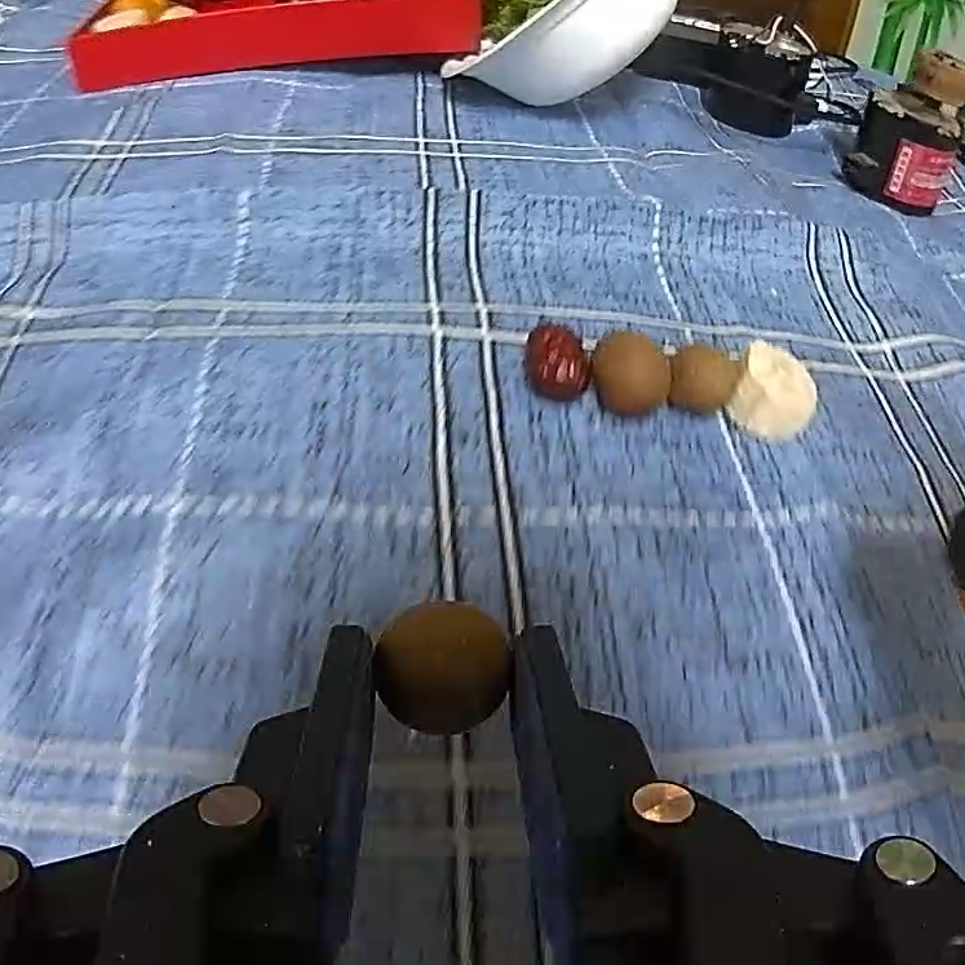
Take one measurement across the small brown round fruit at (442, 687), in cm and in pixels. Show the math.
True span ≈ 2.0 cm
Edge pixels: (442, 601), (442, 734)
Apparent span = 734 - 601 = 133 px
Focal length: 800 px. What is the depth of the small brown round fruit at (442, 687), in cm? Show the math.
Distance = focal length · true span / apparent span = 800 · 2.0 / 133 = 12.0 cm
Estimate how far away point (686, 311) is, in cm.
27.2
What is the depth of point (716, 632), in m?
0.181
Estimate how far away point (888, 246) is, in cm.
31.9
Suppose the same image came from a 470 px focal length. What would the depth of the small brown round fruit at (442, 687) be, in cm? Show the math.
Distance = focal length · true span / apparent span = 470 · 2.0 / 133 = 7.1 cm
